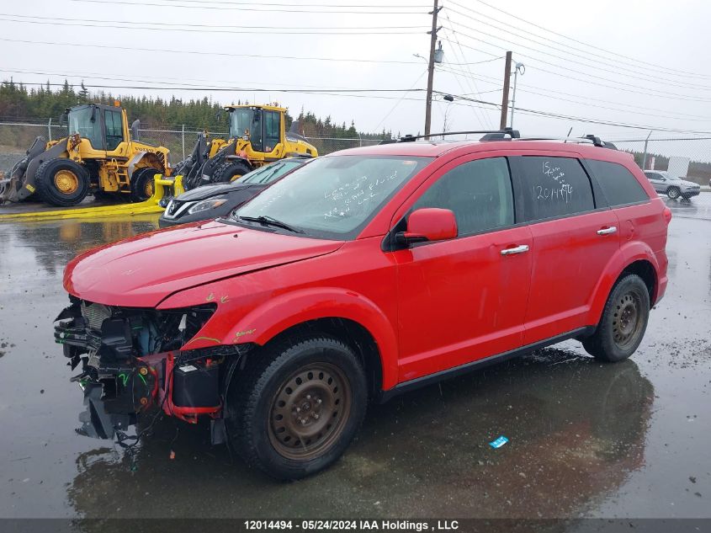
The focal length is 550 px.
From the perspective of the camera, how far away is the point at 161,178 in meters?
16.8

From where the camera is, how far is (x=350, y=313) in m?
3.04

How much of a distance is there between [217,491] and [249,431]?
1.44 feet

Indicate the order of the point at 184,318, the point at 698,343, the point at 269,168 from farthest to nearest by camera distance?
the point at 269,168
the point at 698,343
the point at 184,318

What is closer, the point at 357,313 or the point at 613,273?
the point at 357,313

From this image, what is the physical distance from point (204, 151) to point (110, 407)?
1372 centimetres

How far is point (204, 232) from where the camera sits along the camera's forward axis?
3613 millimetres

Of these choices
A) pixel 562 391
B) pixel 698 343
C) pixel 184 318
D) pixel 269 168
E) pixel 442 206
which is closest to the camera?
pixel 184 318

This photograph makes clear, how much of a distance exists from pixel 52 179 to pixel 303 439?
15899 mm

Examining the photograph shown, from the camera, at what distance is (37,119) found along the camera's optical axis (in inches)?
1329

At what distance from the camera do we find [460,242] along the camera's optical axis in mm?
3559

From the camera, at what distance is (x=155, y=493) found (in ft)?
9.59

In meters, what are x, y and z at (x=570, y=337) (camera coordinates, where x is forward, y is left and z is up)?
(4.39, -1.71, -0.56)

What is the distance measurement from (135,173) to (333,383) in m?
16.6

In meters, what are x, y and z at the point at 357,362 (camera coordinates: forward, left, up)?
(3.16, -0.01, -0.55)

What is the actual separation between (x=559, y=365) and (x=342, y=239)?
2.74 meters

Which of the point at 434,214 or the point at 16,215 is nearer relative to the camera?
the point at 434,214

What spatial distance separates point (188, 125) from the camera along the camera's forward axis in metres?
42.1

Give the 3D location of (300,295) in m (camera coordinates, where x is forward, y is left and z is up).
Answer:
(2.89, 0.29, -0.15)

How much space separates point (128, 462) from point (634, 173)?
15.3 ft

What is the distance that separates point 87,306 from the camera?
311 centimetres

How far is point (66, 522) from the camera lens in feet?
8.80
